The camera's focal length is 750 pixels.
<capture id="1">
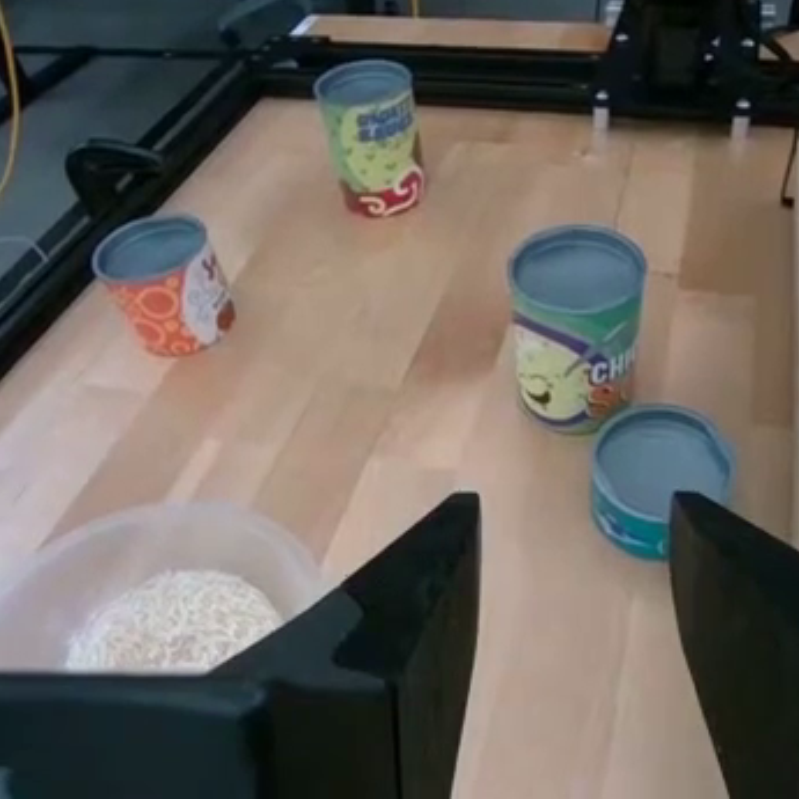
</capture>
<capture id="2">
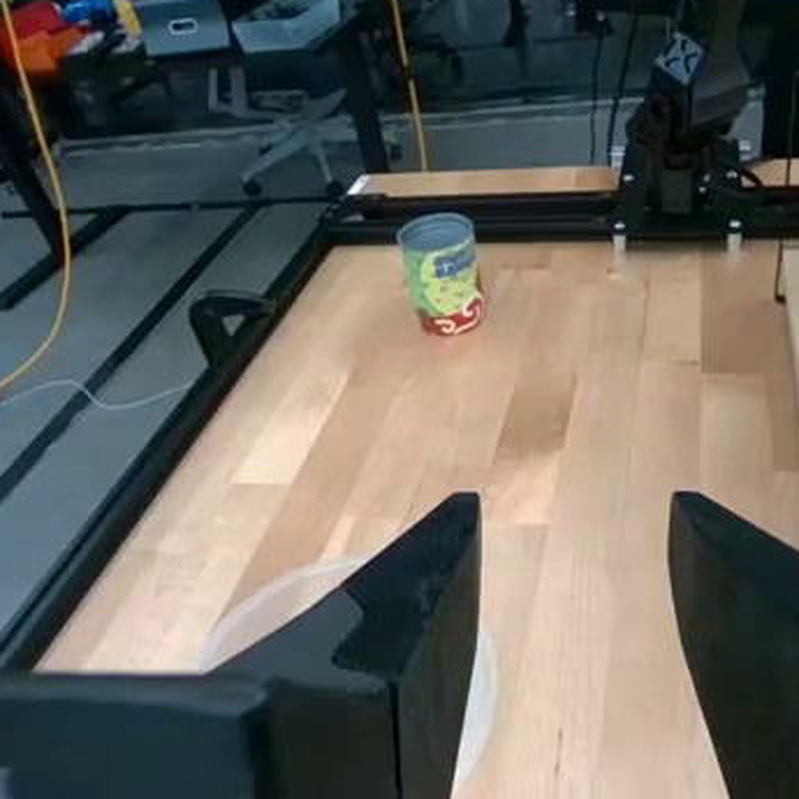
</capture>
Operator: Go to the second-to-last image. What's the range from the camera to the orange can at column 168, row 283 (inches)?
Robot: It's 16 inches away.
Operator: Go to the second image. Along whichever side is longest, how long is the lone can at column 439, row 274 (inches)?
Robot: Probably 4 inches.
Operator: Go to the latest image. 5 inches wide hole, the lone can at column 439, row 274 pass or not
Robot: Yes
